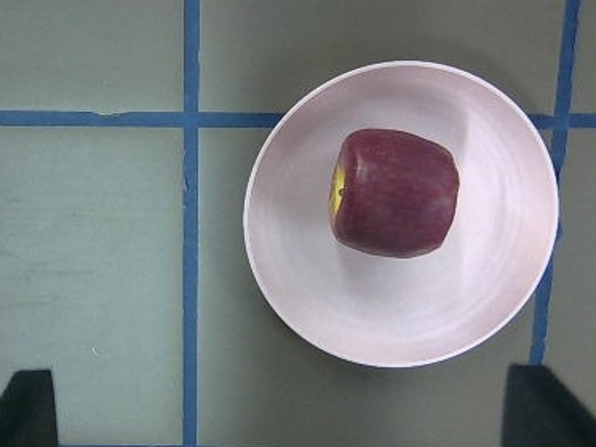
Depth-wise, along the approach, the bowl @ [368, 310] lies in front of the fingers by 34 cm.
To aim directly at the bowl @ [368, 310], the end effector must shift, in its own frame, down.
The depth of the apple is 42 cm.
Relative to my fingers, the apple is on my right.
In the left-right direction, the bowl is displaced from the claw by 8 cm right.
